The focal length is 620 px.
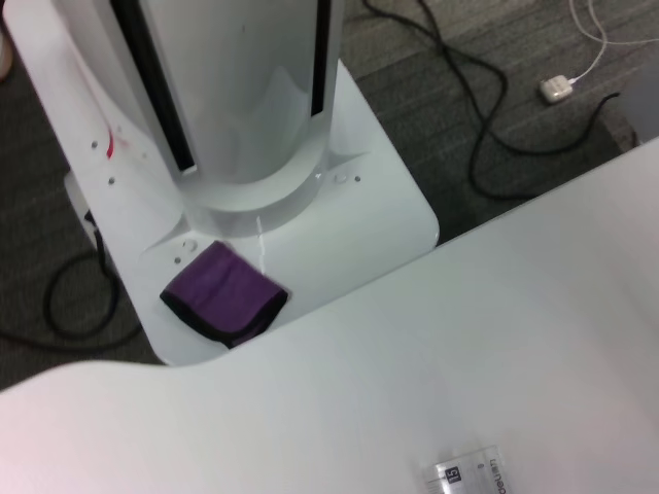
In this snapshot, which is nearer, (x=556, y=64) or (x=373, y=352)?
(x=373, y=352)

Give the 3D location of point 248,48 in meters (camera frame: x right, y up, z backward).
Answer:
(-0.070, 0.160, -0.502)

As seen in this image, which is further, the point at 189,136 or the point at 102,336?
the point at 102,336

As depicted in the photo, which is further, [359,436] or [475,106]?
[475,106]

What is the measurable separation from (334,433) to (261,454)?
0.029 m

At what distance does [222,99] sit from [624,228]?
1.229 ft

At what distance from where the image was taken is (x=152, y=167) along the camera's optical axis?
28.69 inches

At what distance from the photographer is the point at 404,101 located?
1179 millimetres

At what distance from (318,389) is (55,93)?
0.753 metres

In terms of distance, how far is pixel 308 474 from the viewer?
23.8 cm

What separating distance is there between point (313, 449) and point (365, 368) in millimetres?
37

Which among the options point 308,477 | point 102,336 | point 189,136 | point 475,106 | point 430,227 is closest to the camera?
point 308,477

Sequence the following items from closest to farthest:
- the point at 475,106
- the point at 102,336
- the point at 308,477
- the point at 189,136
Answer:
the point at 308,477, the point at 189,136, the point at 102,336, the point at 475,106

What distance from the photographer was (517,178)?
3.751 feet

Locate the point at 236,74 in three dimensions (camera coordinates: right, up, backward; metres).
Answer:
(-0.084, 0.146, -0.525)

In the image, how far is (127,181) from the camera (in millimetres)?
804

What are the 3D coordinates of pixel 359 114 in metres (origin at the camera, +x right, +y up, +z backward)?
(0.032, 0.187, -0.867)

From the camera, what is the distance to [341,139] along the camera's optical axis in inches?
33.45

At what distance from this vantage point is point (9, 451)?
9.22 inches

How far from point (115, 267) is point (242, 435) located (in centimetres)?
59.6

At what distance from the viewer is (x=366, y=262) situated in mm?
805

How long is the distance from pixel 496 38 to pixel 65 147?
83.8 centimetres

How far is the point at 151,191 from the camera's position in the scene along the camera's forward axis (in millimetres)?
793
